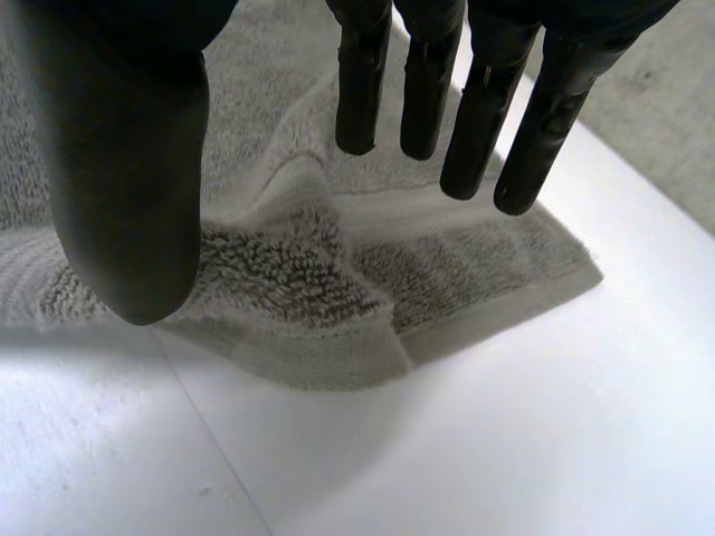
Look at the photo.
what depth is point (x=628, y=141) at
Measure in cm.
About 50.5 cm
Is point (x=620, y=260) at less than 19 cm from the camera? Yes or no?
No
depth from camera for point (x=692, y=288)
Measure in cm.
About 38.7 cm
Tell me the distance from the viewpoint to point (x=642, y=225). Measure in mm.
About 429 mm
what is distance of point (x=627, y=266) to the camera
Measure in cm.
About 36.9 cm
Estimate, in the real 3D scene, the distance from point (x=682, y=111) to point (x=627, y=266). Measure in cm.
About 22.3 cm
